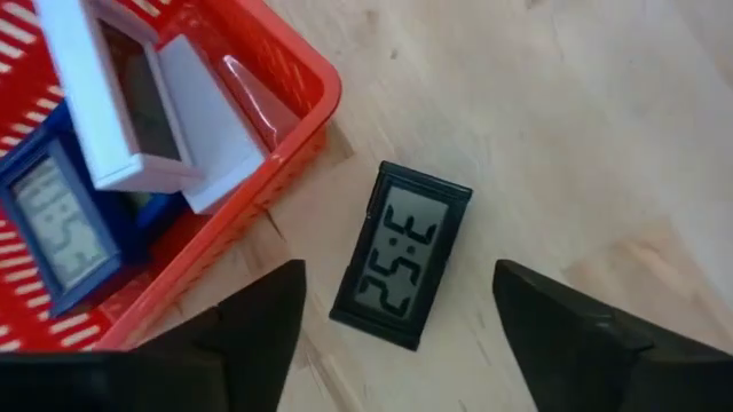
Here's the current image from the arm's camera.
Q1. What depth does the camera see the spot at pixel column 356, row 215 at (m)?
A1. roughly 0.150m

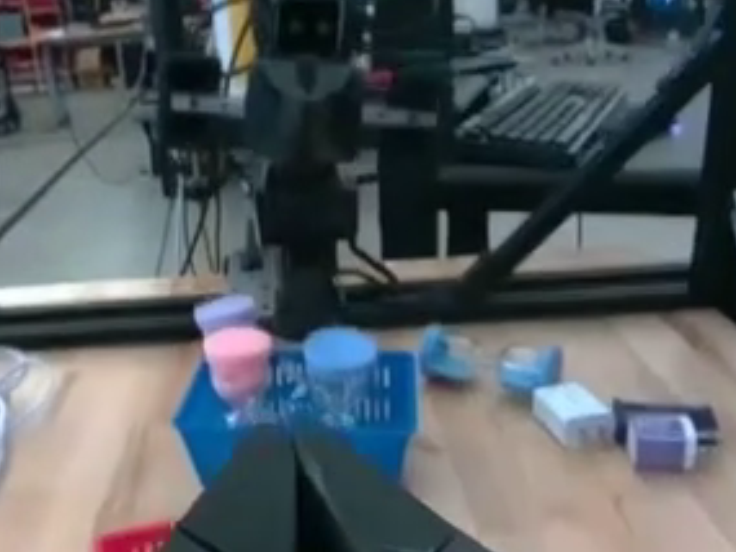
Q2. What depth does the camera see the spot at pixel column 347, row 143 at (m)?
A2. roughly 0.531m

